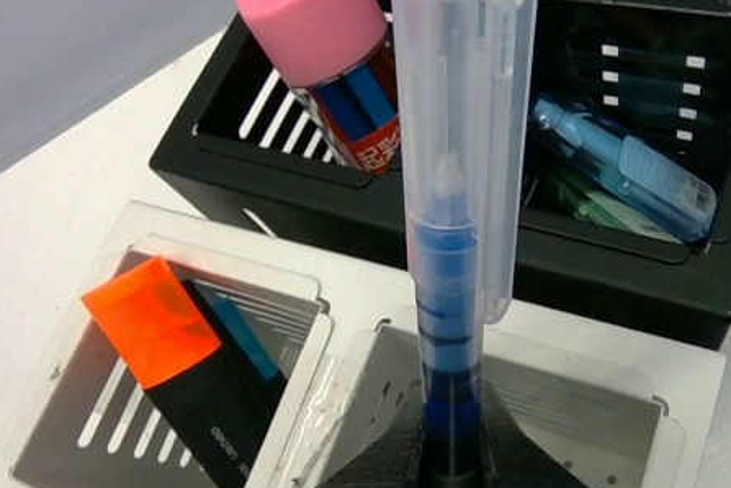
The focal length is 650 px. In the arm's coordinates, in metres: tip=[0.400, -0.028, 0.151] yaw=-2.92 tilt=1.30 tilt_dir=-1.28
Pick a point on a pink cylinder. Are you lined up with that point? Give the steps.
Pink cylinder: at (313, 4)
Going straight down, the gripper lands at: (541, 478)
Offset right in the image ≈ -0.045 m
Offset up in the image ≈ 0.125 m
Image right, in the arm's axes = (cos(yaw), sin(yaw)) = (cos(-2.92), sin(-2.92)) = (-0.976, -0.220)
Image up, in the arm's axes = (-sin(yaw), cos(yaw)) = (0.220, -0.976)
Move = offset right × image right + offset up × image up = -0.045 × (-0.976, -0.220) + 0.125 × (0.220, -0.976) = (0.071, -0.112) m
Target = tip + move = (0.400, -0.028) + (0.071, -0.112) = (0.471, -0.140) m
Length of the move = √(0.071² + (-0.112)²) = 0.133 m
Lined up (within 0.02 m)? 0.133 ≥ 0.02, so no
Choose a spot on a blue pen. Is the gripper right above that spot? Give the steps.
Blue pen: at (452, 233)
Going straight down, the gripper lands at: (541, 478)
Offset right in the image ≈ 0.016 m, after correcting for the viewing angle (in raw pixels, the point is left of the landing spot)
Offset up in the image ≈ 0.003 m
Image right, in the arm's axes = (cos(yaw), sin(yaw)) = (cos(-2.92), sin(-2.92)) = (-0.976, -0.220)
Image up, in the arm's axes = (-sin(yaw), cos(yaw)) = (0.220, -0.976)
Move = offset right × image right + offset up × image up = 0.016 × (-0.976, -0.220) + 0.003 × (0.220, -0.976) = (-0.015, -0.006) m
Target = tip + move = (0.400, -0.028) + (-0.015, -0.006) = (0.385, -0.034) m
Length of the move = √((-0.015)² + (-0.006)²) = 0.016 m
Lined up (within 0.02 m)? 0.016 < 0.02, so yes
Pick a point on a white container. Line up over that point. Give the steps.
White container: at (694, 397)
Going straight down, the gripper lands at: (541, 478)
Offset right in the image ≈ 0.052 m
Offset up in the image ≈ -0.004 m
Image right, in the arm's axes = (cos(yaw), sin(yaw)) = (cos(-2.92), sin(-2.92)) = (-0.976, -0.220)
Image up, in the arm's axes = (-sin(yaw), cos(yaw)) = (0.220, -0.976)
Move = offset right × image right + offset up × image up = 0.052 × (-0.976, -0.220) + (-0.004) × (0.220, -0.976) = (-0.052, -0.008) m
Target = tip + move = (0.400, -0.028) + (-0.052, -0.008) = (0.348, -0.036) m
Length of the move = √((-0.052)² + (-0.008)²) = 0.053 m
Lined up to begin with (within 0.02 m)? 0.053 ≥ 0.02, so no
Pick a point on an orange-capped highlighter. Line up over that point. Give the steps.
Orange-capped highlighter: at (154, 323)
Going straight down, the gripper lands at: (541, 478)
Offset right in the image ≈ -0.092 m
Offset up in the image ≈ 0.027 m
Image right, in the arm's axes = (cos(yaw), sin(yaw)) = (cos(-2.92), sin(-2.92)) = (-0.976, -0.220)
Image up, in the arm's axes = (-sin(yaw), cos(yaw)) = (0.220, -0.976)
Move = offset right × image right + offset up × image up = -0.092 × (-0.976, -0.220) + 0.027 × (0.220, -0.976) = (0.096, -0.006) m
Target = tip + move = (0.400, -0.028) + (0.096, -0.006) = (0.496, -0.034) m
Length of the move = √(0.096² + (-0.006)²) = 0.096 m
Lined up to begin with (within 0.02 m)? 0.096 ≥ 0.02, so no
